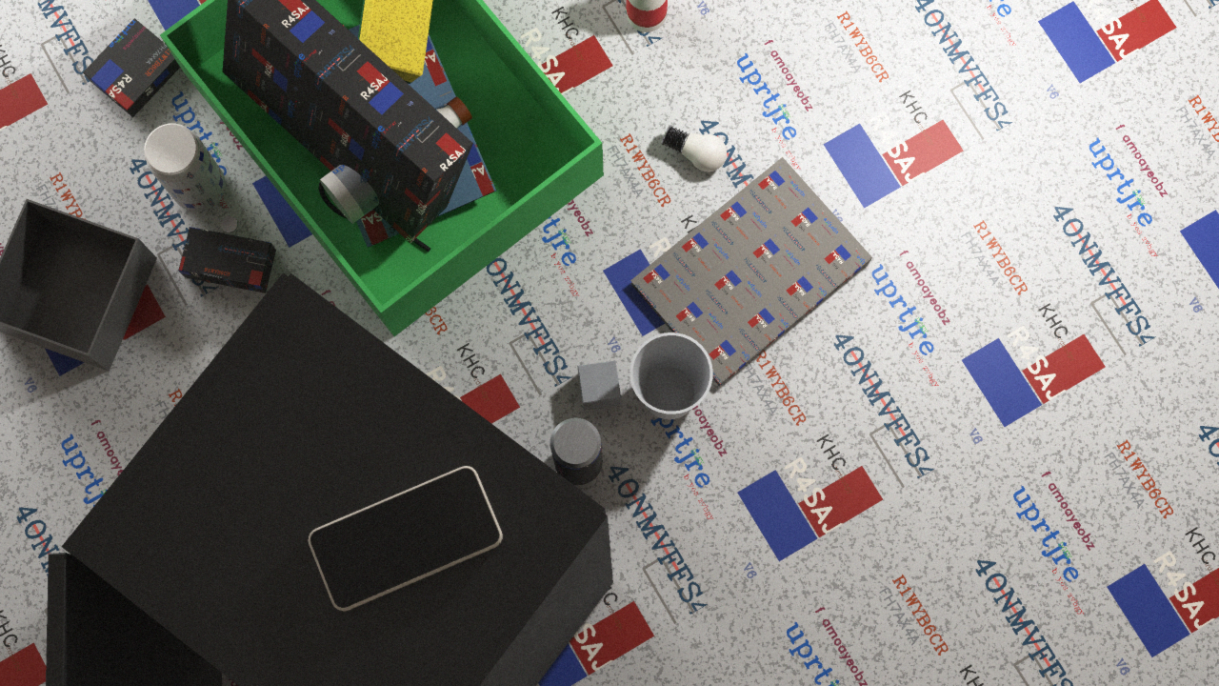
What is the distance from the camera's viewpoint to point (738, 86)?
2.213 m

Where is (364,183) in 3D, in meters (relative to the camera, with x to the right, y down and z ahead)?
(-0.265, -0.172, 2.082)

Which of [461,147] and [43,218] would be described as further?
[43,218]

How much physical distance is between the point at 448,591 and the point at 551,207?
74.1 centimetres

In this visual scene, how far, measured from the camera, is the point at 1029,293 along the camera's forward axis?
2.159 meters

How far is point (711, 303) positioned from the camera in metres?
2.144

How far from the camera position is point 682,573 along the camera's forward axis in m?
2.097

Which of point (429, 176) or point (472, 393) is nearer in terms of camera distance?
point (429, 176)

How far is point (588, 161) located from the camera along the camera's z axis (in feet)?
6.884

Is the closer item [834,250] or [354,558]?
[354,558]

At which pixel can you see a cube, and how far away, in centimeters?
(599, 385), 209.8 centimeters

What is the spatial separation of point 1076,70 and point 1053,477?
0.475 metres

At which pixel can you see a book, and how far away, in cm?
(751,269), 215.2 cm

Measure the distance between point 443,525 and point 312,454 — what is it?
120 mm

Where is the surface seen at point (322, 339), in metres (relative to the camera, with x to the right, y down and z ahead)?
(-0.230, -0.003, 1.544)

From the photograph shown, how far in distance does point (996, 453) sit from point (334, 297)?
75.7 centimetres

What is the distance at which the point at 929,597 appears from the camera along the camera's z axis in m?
2.089

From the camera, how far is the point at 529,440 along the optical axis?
6.985 feet

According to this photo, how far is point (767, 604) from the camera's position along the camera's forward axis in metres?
2.089
